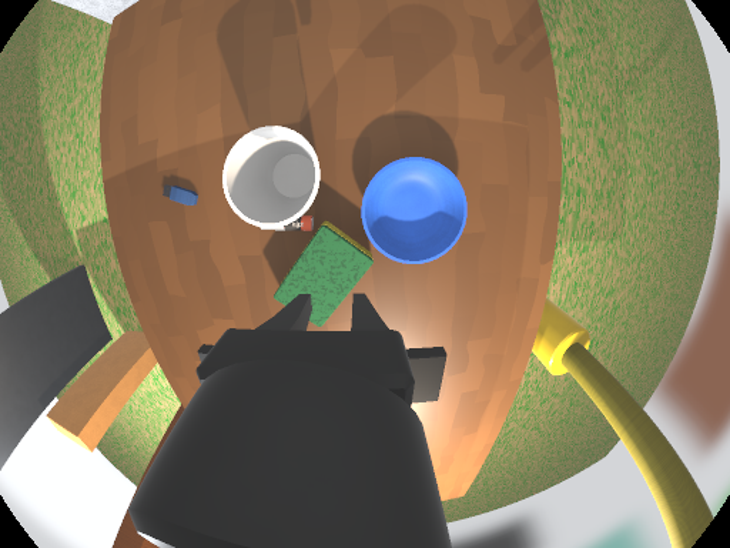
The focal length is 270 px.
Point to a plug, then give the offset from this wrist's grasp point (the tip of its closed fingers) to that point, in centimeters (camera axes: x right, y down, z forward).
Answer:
(180, 194), offset (-17.1, -9.8, 6.5)

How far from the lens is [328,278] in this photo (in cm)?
24.1

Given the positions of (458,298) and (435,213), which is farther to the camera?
(458,298)

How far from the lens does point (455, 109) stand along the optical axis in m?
0.211

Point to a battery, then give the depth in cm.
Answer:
(300, 224), 23.3 cm

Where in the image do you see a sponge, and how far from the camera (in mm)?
[325,271], 238 mm

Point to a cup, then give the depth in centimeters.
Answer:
(271, 176), 22.3 centimeters

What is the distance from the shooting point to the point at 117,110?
0.177m

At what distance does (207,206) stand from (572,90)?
61.34 inches

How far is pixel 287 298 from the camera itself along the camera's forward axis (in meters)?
0.247

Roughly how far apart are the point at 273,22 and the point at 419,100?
0.567 feet

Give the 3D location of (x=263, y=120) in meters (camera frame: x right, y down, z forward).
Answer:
(-0.096, -0.144, 0.208)

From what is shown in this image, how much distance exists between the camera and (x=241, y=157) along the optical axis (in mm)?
160

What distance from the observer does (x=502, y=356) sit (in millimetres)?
323

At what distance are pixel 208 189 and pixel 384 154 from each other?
0.584 feet

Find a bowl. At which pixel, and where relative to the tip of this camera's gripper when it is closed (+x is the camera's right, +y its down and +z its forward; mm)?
(414, 210), offset (66, -76, 89)

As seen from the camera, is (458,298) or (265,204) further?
(458,298)

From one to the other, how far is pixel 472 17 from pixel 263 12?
0.714ft

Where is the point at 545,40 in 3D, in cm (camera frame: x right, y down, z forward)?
(21.3, -27.5, 17.2)

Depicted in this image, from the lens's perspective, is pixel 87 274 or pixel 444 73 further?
pixel 87 274

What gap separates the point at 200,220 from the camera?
0.783ft

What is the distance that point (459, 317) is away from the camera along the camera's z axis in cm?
29.4
